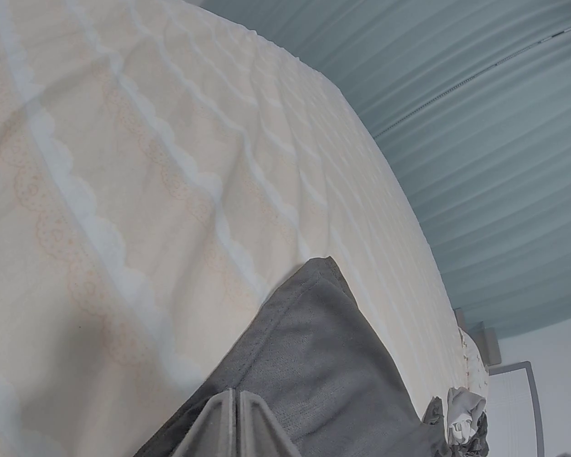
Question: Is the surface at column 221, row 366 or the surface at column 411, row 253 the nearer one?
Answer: The surface at column 221, row 366.

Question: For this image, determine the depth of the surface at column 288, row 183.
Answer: 25.3 centimetres.

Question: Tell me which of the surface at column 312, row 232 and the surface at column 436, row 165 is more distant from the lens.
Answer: The surface at column 436, row 165.

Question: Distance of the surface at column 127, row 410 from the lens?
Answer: 6.6 centimetres.

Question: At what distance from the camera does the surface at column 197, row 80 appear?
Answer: 22.2 centimetres.

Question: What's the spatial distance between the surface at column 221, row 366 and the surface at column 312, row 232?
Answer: 16.2 centimetres.

